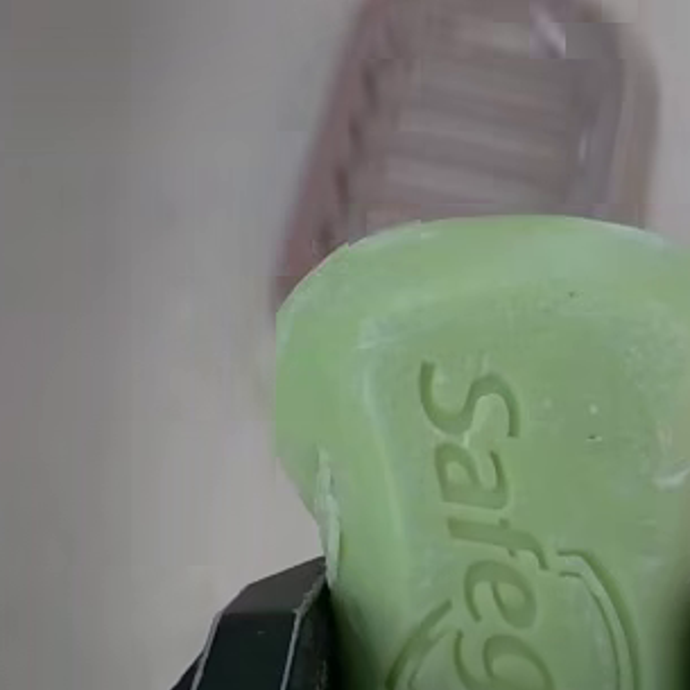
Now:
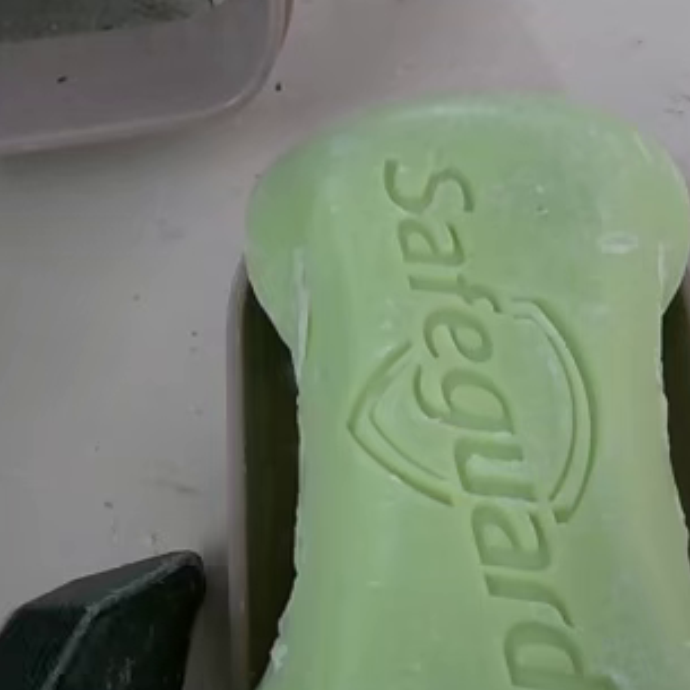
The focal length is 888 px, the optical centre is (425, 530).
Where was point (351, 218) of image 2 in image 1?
moved
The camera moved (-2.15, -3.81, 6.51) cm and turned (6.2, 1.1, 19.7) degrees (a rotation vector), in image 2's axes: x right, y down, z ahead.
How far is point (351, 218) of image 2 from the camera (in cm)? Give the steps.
In image 1: it moved, so can't triangulate
Estimated depth ≈ 9.0 cm
